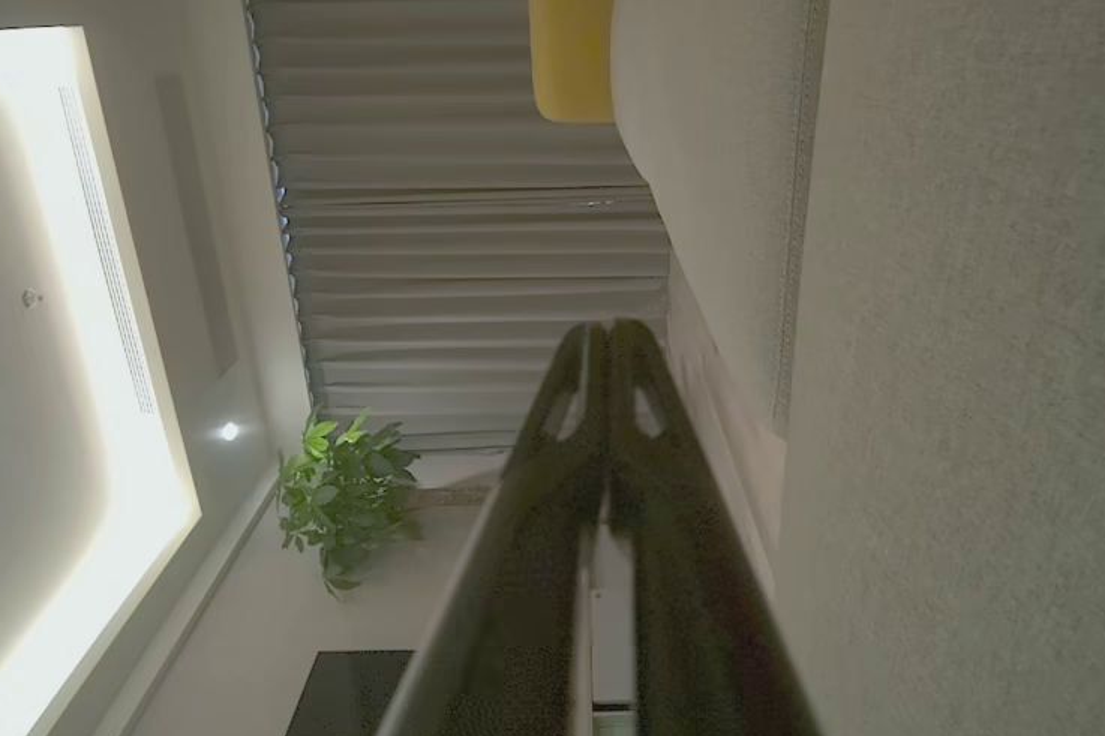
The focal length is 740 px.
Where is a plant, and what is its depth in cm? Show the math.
Location: (342, 478)
Opposite edges: (287, 543), (402, 450)
Size in pixels = sqrt((402 - 287)^2 + (543 - 450)^2) = 148 px
Actual size: about 64.2 cm
Depth = focal length * actual size / size in pixels = 740 * 64.2 / 148 = 321.0 cm
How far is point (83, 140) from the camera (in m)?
2.79
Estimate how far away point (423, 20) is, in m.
3.49
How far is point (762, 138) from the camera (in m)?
0.59
